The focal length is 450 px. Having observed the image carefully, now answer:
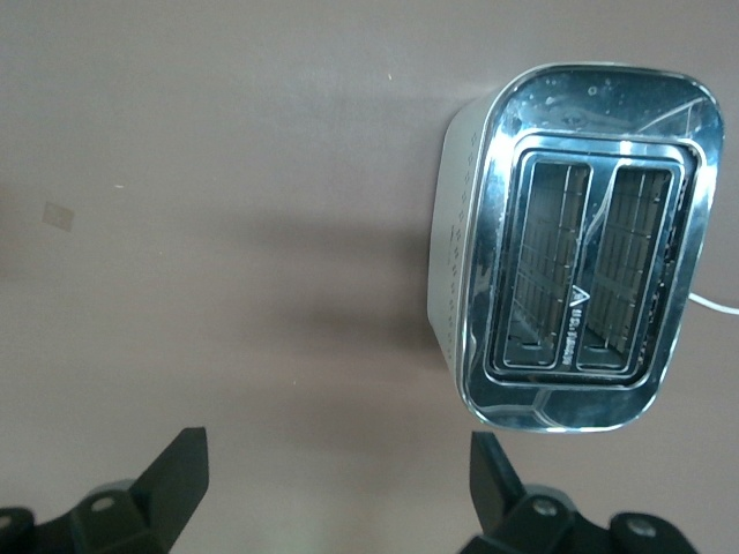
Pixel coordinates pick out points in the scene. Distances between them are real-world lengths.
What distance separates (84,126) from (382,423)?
445 mm

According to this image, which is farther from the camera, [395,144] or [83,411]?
[83,411]

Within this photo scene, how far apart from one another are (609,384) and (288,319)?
1.036 feet

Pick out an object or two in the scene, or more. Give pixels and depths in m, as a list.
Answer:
- toaster (582, 313): 0.300 m

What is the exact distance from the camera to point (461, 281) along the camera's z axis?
11.97 inches

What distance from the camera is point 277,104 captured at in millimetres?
434

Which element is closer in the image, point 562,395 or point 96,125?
point 562,395

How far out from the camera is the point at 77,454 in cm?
53.1

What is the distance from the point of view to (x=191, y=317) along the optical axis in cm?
48.9

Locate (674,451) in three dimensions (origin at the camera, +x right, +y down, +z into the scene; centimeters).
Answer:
(37.0, 21.2, 54.2)

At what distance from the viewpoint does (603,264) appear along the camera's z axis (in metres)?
0.349

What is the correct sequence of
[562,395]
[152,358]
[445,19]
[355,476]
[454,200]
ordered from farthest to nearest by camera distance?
[355,476]
[152,358]
[445,19]
[454,200]
[562,395]

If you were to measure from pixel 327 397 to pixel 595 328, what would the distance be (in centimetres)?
29.7

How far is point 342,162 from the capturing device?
0.448m

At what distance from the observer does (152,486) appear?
114 millimetres

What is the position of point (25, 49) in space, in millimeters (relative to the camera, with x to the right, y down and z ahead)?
(-327, -217, 418)

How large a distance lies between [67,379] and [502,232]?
505mm

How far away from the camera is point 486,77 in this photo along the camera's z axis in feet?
1.410
